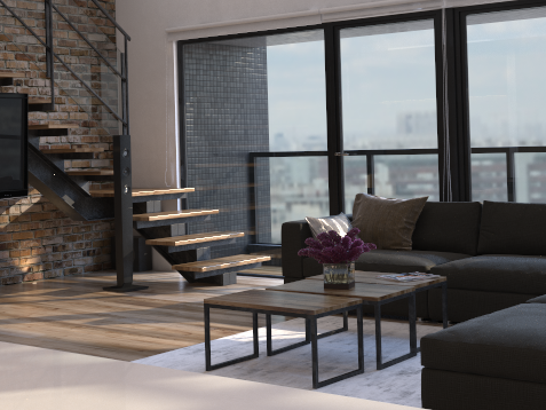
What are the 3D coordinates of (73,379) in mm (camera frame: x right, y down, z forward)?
(-340, 297, 1735)

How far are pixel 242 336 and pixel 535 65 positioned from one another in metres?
2.87

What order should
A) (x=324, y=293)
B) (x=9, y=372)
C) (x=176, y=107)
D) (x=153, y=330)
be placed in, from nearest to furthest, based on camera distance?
(x=9, y=372)
(x=324, y=293)
(x=153, y=330)
(x=176, y=107)

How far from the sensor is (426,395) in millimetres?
4026

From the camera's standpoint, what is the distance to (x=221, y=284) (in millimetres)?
8028

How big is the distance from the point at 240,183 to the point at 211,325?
2.51 meters

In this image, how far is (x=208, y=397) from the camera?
1.60 meters

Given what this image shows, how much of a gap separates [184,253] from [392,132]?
1.96 meters

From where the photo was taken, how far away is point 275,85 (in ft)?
27.3

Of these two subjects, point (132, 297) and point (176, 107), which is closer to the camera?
point (132, 297)

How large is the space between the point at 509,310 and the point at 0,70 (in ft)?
17.0

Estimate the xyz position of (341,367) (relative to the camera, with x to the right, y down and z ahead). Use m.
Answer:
(0.33, 0.78, 5.06)

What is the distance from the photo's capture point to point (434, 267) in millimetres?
6197

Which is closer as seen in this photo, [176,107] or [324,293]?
[324,293]

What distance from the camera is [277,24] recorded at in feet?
26.8

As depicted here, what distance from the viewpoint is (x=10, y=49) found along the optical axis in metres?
8.24

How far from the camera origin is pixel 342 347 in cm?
553

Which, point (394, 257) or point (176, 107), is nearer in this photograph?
point (394, 257)

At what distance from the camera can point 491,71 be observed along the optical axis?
7.27 metres

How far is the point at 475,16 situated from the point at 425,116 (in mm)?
811

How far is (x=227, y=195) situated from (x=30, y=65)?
200cm

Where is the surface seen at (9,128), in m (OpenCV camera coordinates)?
(-1.86, -0.54, 7.05)

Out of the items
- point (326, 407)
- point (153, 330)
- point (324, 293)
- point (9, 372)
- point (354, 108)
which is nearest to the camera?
point (326, 407)
